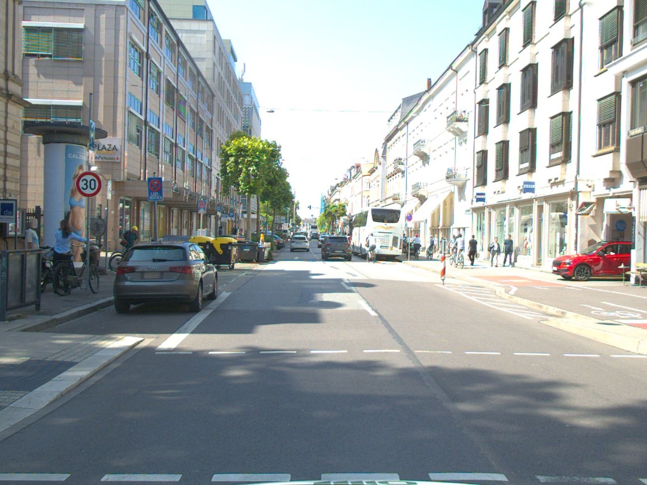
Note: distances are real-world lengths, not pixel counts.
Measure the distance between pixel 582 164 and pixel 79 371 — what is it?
26018 mm

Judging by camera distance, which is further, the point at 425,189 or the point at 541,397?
the point at 425,189

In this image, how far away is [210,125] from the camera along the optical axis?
252 feet

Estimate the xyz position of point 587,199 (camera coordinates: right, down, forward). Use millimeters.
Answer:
(11660, -1821, 28662)

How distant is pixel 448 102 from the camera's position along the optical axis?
182ft

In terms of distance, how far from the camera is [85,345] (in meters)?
9.11

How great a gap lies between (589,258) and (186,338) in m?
20.5

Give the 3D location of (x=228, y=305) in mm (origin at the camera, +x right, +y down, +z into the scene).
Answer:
(-2173, 1371, 14950)

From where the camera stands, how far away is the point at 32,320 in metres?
11.3

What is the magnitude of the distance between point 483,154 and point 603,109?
16.8 metres

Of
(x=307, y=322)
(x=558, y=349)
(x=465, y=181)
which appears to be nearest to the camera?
(x=558, y=349)

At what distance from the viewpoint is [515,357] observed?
8619mm

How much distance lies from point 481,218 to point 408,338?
3556cm

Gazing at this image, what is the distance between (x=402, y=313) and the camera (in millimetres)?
13493

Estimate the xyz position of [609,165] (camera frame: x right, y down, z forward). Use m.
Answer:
(11.55, -2.97, 26.25)

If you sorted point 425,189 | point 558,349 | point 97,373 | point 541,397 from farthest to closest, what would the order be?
1. point 425,189
2. point 558,349
3. point 97,373
4. point 541,397

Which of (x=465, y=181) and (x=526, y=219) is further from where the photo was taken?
(x=465, y=181)

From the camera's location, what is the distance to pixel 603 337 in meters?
10.9

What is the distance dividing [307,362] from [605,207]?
67.5ft

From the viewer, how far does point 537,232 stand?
112ft

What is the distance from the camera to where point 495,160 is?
1629 inches

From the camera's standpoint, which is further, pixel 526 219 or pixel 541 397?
pixel 526 219

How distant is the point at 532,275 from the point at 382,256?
17.0 m
